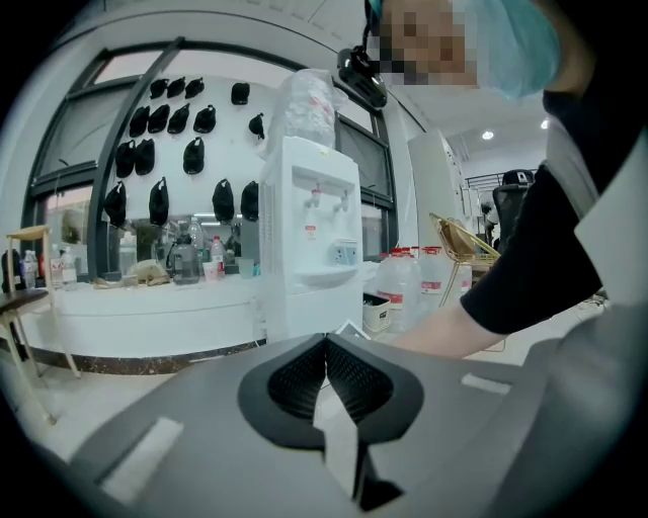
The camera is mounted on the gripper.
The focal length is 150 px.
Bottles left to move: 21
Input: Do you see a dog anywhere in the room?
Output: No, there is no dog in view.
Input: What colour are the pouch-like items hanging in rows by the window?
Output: Black
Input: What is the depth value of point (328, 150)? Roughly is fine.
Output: 17 in
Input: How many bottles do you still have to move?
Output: I still have 21 bottles to move.
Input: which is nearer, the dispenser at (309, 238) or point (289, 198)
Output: Point (289, 198)
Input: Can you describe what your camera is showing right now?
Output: A bright room with a white water dispenser in front of a large window, bottles along a ledge, dark pouch-like items hanging in rows, a chair on each side, and a person in a face mask leaning in from the right.
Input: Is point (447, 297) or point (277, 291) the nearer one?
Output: Point (277, 291)
